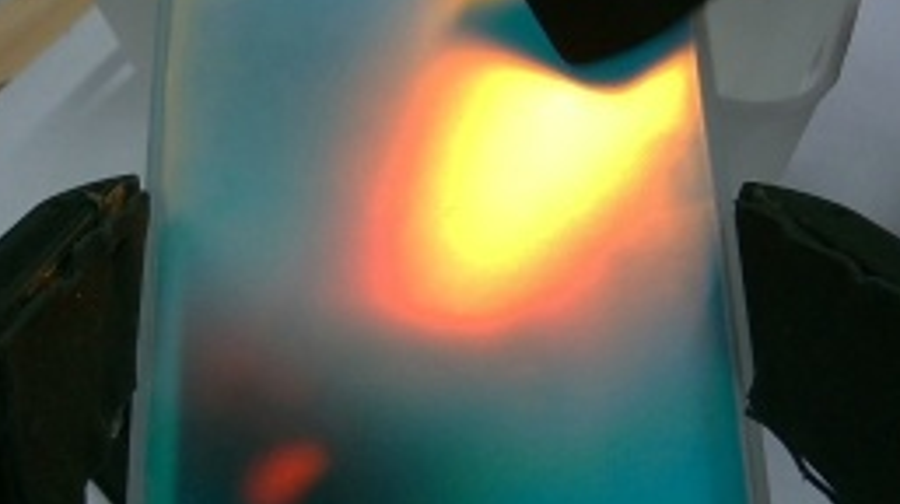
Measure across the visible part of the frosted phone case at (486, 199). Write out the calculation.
Real span ≈ 6.8 cm
Edges: (155, 199), (712, 199)
Span in the image = 712 - 155 = 557 px
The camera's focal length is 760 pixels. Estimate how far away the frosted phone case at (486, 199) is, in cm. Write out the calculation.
Depth = focal length * real span / span in the image = 760 * 6.8 / 557 = 9.3 cm
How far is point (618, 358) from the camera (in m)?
0.087
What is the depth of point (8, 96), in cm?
39.5
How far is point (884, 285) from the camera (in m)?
0.066
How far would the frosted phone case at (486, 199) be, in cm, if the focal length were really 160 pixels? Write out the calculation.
Depth = focal length * real span / span in the image = 160 * 6.8 / 557 = 2.0 cm
